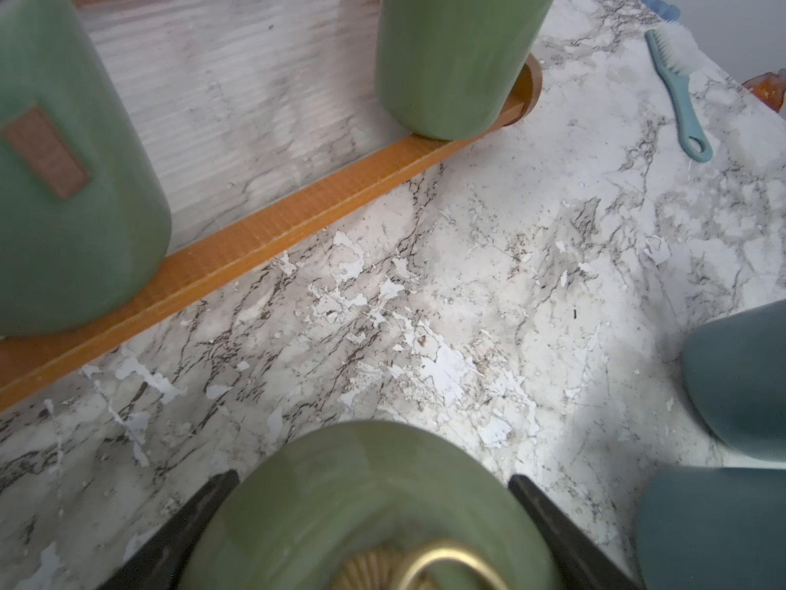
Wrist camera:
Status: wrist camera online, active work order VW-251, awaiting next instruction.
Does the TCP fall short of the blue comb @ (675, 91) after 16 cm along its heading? yes
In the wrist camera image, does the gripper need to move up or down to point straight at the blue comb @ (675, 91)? up
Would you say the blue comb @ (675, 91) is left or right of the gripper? right
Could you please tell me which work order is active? The active work order is VW-251.
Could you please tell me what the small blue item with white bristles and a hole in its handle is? A small brush
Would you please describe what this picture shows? A worn, marble-patterned surface holds green cup-like containers on a wood-edged tray, two blue-grey containers on the right and a small blue brush, with a rounded green object with a gold-coloured ring in the foreground.
